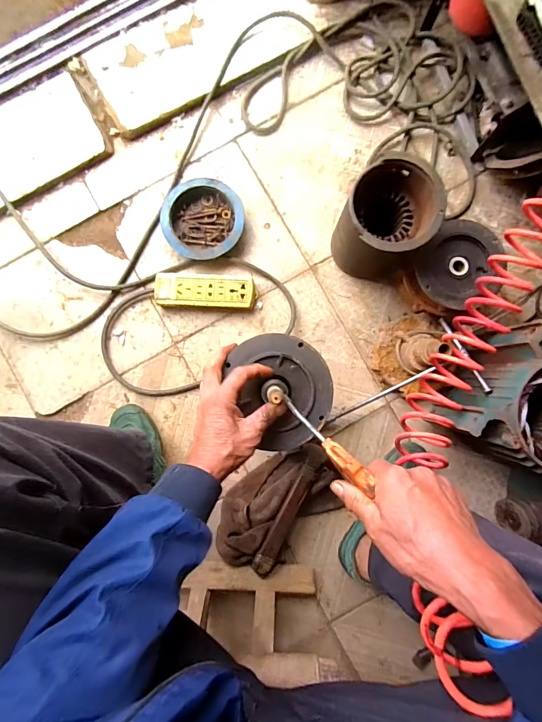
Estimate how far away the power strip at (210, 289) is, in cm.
70.4
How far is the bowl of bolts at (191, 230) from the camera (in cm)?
71.4
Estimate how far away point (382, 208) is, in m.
0.558
